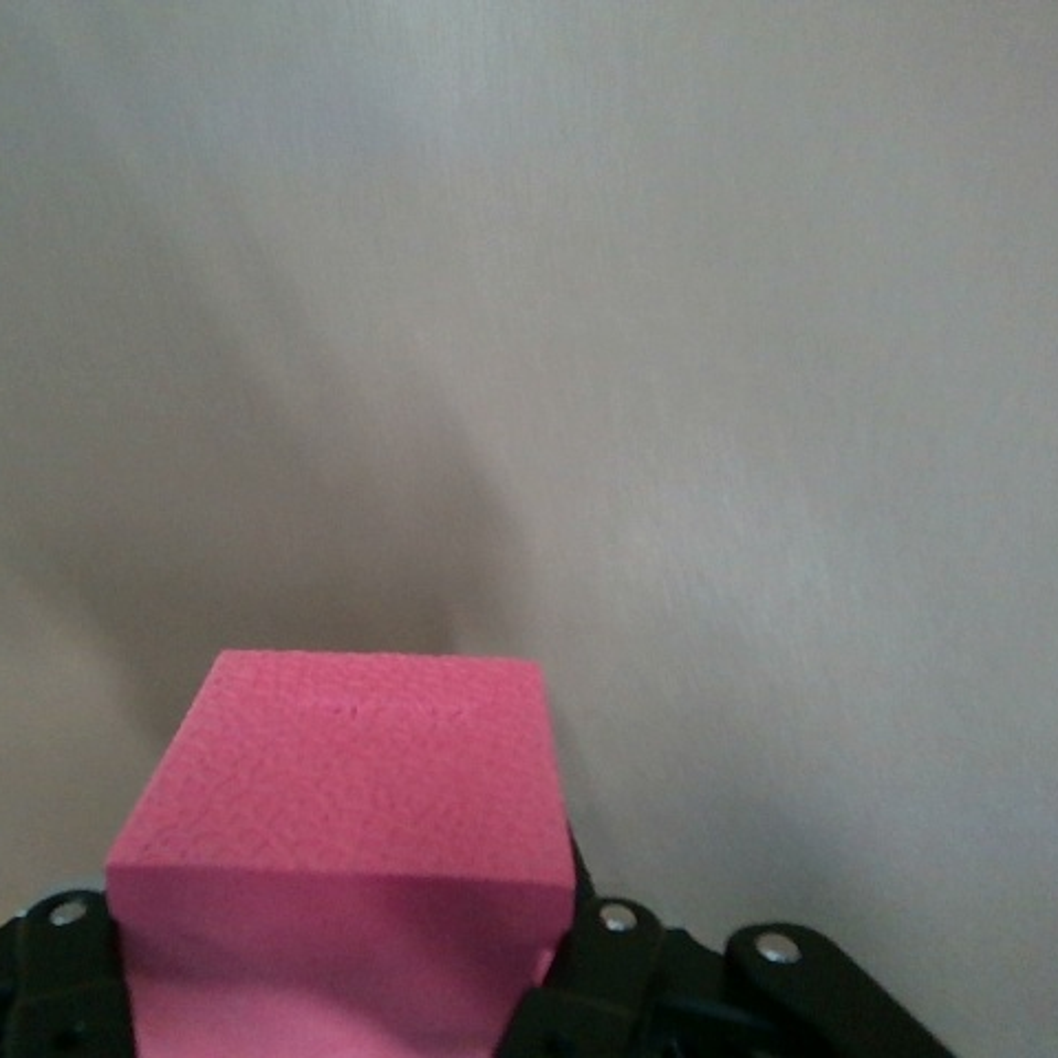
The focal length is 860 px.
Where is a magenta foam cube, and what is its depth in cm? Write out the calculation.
Location: (340, 860)
Edges: (111, 855), (569, 855)
Span in pixels = 569 - 111 = 458 px
True span ≈ 5.9 cm
Depth = focal length × true span / span in pixels = 860 × 5.9 / 458 = 11.1 cm
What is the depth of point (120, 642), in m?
0.204
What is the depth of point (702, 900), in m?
0.210
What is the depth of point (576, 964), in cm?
10.3
